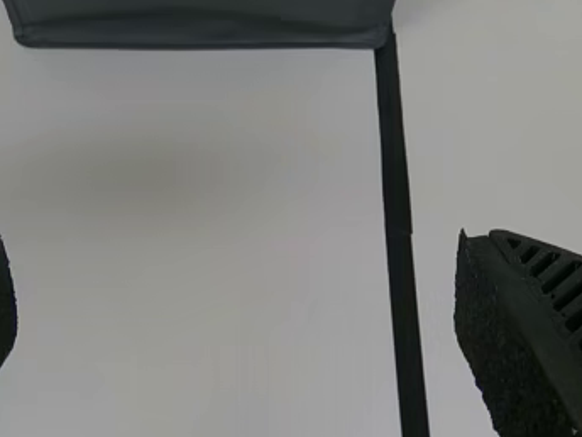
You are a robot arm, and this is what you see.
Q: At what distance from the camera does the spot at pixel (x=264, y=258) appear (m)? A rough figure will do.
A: Roughly 0.46m.
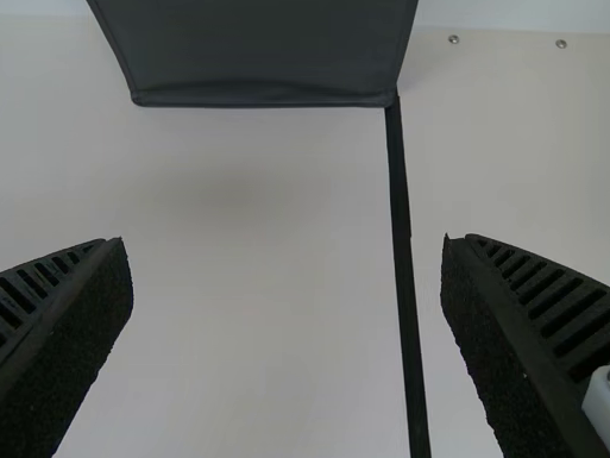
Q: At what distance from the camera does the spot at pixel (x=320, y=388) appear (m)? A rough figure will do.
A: Roughly 0.41m.
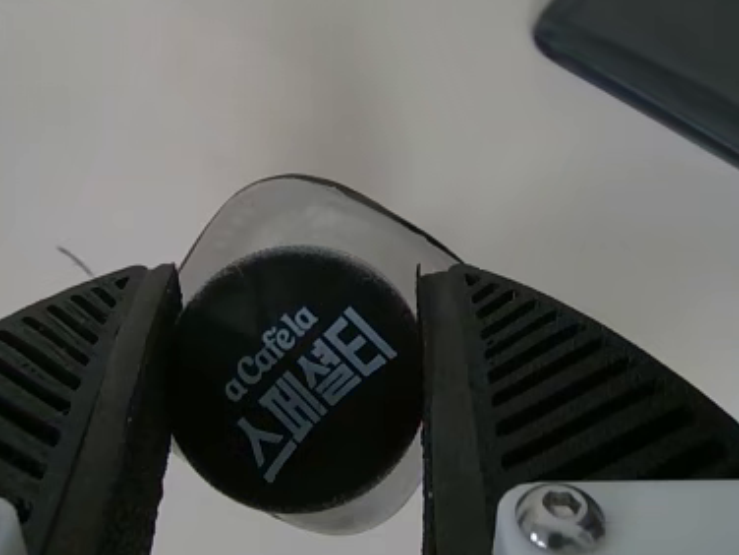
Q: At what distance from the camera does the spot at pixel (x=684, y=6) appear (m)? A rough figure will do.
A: Roughly 0.26m.
